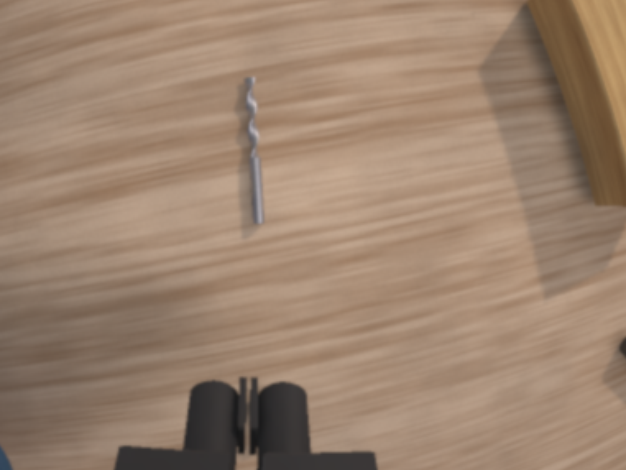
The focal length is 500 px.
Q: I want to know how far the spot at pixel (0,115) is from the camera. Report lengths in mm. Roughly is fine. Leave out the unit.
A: 162
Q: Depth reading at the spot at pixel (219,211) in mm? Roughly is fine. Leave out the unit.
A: 178
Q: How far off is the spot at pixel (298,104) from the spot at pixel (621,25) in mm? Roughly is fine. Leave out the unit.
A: 141
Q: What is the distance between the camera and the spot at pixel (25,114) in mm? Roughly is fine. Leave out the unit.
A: 164
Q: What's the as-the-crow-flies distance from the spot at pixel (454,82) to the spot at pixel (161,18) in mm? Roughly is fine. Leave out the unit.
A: 115
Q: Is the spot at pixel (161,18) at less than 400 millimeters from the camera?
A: yes
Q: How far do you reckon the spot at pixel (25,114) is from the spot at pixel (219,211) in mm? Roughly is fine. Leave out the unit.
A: 84
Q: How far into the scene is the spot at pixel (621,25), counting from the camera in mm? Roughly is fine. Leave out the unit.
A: 169
